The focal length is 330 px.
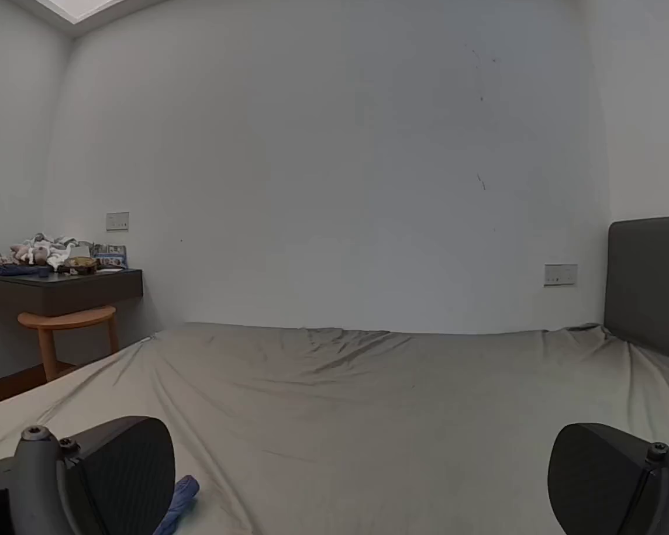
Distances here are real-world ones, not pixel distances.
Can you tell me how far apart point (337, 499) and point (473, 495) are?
21.5 cm

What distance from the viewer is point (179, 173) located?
1.473 metres

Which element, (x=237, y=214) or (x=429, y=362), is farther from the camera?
(x=237, y=214)

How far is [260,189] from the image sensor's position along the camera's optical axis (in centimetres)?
141.9

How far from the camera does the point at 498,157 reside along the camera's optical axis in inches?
49.79

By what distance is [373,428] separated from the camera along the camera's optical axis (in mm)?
650

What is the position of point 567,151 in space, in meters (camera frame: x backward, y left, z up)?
(-1.210, -1.057, 0.530)

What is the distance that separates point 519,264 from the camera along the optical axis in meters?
1.285

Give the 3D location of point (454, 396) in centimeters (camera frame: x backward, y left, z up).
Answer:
(-77.6, -30.2, -33.3)

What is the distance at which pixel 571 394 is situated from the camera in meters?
0.687

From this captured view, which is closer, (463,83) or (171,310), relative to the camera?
(463,83)

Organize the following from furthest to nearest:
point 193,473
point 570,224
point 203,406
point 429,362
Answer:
point 570,224
point 429,362
point 203,406
point 193,473

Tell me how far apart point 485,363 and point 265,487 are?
799mm

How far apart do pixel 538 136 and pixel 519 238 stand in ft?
1.595

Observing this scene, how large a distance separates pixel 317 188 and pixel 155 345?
2.988ft

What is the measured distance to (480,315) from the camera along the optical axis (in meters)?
1.324

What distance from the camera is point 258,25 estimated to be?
136.5 centimetres

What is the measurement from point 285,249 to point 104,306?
0.870 m

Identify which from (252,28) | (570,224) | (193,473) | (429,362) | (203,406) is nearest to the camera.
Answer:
(193,473)

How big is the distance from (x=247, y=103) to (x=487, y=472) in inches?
63.05

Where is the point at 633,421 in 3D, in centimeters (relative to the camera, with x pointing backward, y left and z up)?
(-48.5, -65.5, -35.7)

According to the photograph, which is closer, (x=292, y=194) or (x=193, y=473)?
(x=193, y=473)

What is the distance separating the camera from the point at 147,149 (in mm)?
1492
